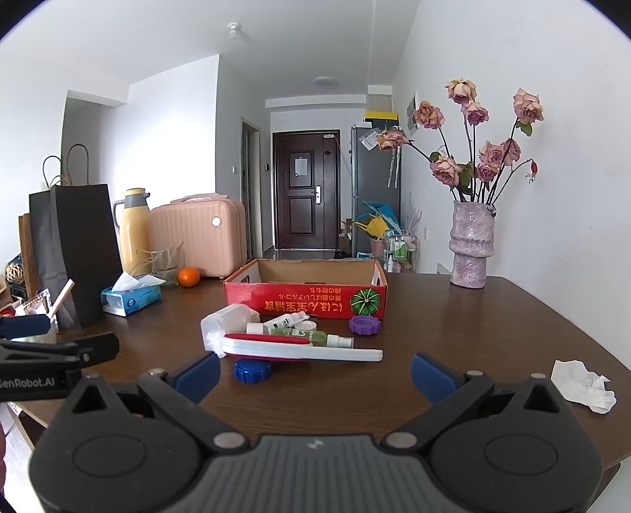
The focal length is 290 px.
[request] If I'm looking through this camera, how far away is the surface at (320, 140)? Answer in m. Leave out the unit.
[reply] 4.63
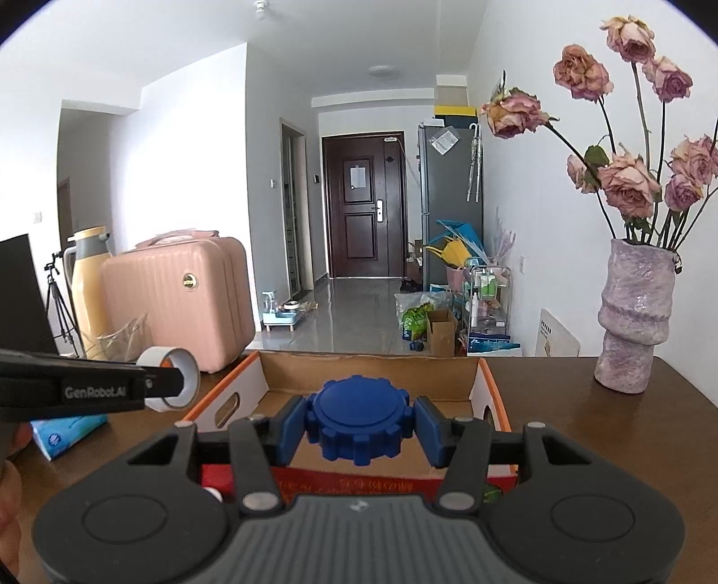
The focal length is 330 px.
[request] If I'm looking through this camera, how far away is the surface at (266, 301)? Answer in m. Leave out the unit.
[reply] 3.04
